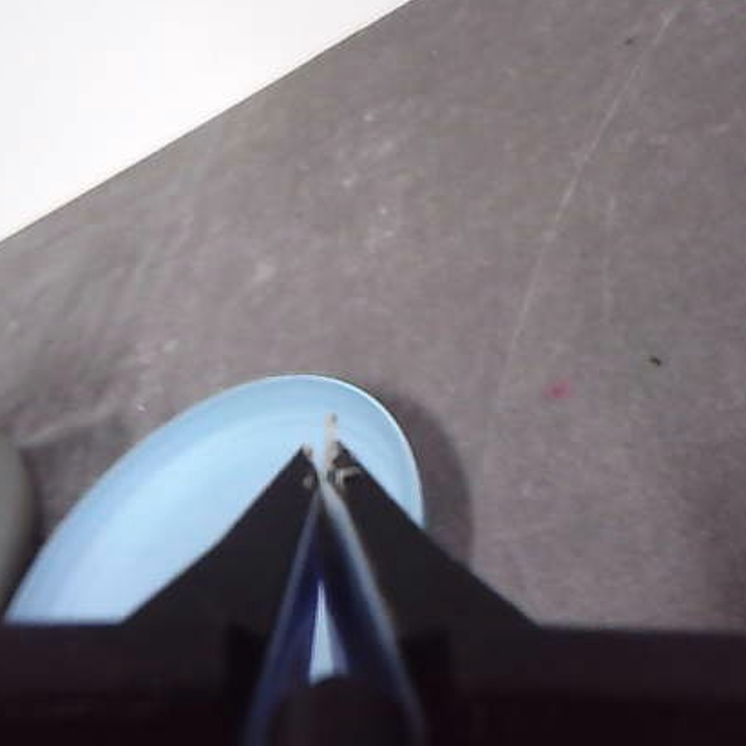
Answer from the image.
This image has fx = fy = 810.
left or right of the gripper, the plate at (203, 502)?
left
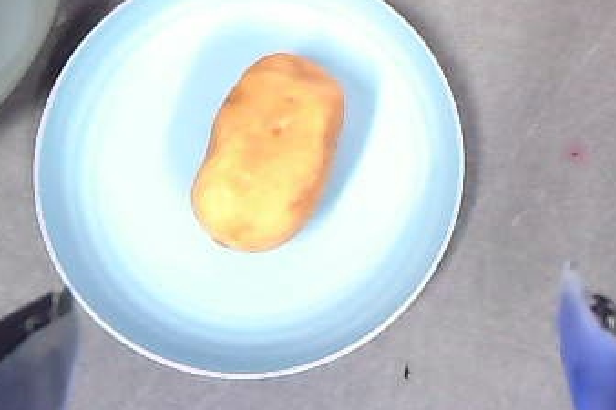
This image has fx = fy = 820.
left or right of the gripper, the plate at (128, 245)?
left
